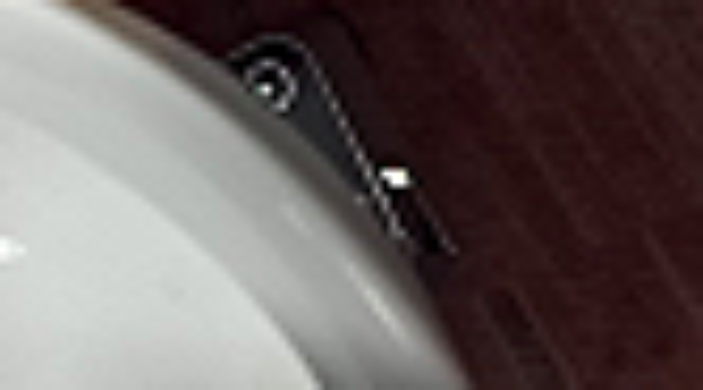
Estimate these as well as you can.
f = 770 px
distance from camera to the point at <334, 250>, in inches? -> 4.4 inches
Any idea how far the point at <88, 233> is from the point at <376, 55>, in inches? -> 36.0 inches
How much is the distance from the point at <207, 63> to the point at <334, 250>, in inches? -> 1.4 inches
Of the point at <376, 55> and the point at <12, 309>, which lies nearer to the camera? -> the point at <12, 309>
Depth check: which is nearer the camera, the point at <207, 63> or the point at <681, 122>? -> the point at <207, 63>
Is the point at <529, 343> nearer to the point the photo was taken from than the point at <88, 233>? -> nope
Measure the point at <12, 309> to the point at <529, 343>, straight line. Answer in inches. -> 39.5 inches
